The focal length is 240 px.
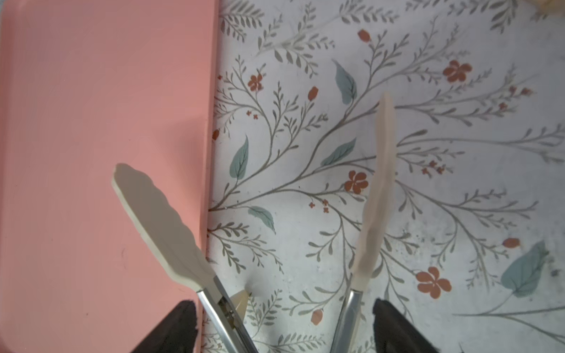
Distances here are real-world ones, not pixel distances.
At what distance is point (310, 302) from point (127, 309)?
16.7 centimetres

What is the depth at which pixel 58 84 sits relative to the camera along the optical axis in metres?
0.247

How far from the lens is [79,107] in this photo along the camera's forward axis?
23.8 centimetres

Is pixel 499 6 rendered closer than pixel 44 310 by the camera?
Yes

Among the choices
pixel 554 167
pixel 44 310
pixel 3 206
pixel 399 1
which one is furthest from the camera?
pixel 3 206

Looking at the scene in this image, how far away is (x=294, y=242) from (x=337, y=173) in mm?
57

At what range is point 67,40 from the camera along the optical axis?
0.244 meters

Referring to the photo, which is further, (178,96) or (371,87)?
(178,96)

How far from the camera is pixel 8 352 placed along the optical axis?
0.258 metres

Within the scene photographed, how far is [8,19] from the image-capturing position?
0.266m

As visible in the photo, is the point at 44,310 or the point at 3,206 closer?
the point at 44,310

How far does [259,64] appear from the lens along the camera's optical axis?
0.623ft

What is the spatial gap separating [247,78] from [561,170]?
209mm

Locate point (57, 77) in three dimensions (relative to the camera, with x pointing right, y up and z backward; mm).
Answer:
(-231, 95, -248)

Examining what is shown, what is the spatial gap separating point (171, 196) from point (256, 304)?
109 mm

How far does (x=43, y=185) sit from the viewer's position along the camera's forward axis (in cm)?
25.1

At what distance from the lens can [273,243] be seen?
18.1cm

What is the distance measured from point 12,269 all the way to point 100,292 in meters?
0.127

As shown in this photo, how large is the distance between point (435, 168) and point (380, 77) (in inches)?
2.68

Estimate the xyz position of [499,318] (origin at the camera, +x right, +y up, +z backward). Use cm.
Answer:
(12.9, -8.0, -14.0)

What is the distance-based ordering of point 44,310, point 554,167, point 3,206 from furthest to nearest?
point 3,206 > point 44,310 > point 554,167

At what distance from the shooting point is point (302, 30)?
181mm

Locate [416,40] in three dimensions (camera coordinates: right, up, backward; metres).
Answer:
(0.090, 0.085, -0.159)
